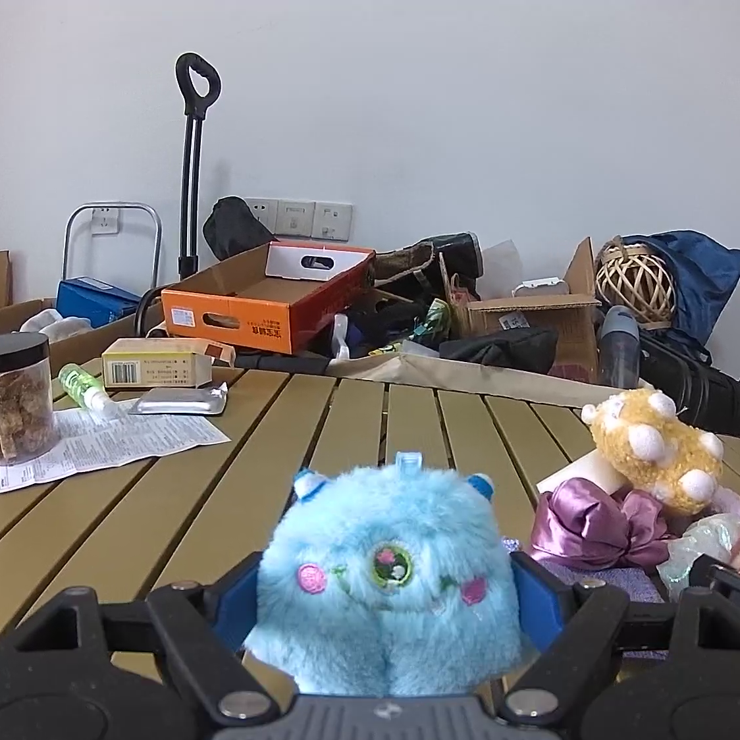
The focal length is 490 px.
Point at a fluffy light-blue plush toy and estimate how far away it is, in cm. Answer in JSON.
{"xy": [388, 583], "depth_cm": 11.9}
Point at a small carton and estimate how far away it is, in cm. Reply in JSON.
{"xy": [135, 363], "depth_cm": 48.1}
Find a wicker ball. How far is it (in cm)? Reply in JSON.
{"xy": [633, 278], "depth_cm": 94.4}
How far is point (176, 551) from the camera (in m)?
0.263
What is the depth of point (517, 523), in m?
0.340
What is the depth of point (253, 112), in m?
0.936
